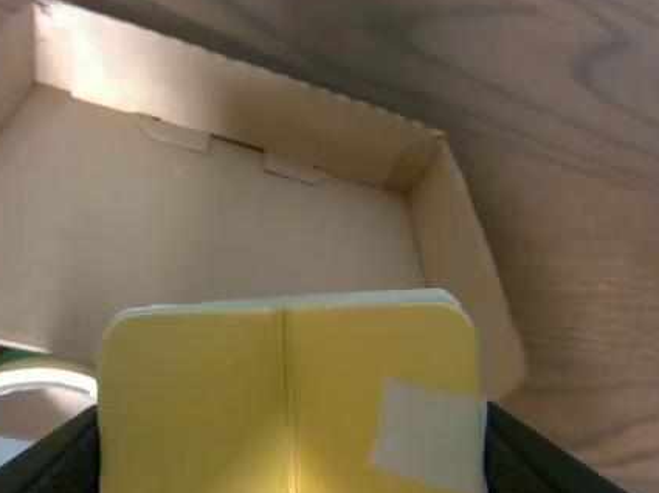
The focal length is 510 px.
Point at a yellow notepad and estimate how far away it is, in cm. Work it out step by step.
Pixel: (289, 385)
Endpoints: (100, 416), (484, 416)
Apparent size = 484 - 100 = 384 px
Physical size ≈ 6.1 cm
Depth = focal length × physical size / apparent size = 510 × 6.1 / 384 = 8.1 cm
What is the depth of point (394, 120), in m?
0.244
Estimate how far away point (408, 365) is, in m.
0.080
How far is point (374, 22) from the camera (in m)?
0.286
